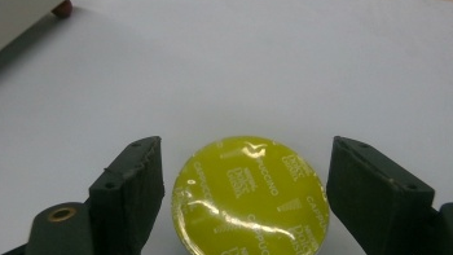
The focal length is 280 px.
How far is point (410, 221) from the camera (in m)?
0.067
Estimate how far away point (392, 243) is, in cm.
7.0
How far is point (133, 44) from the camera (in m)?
0.205
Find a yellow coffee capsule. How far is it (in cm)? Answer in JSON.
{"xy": [250, 206], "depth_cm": 9.4}
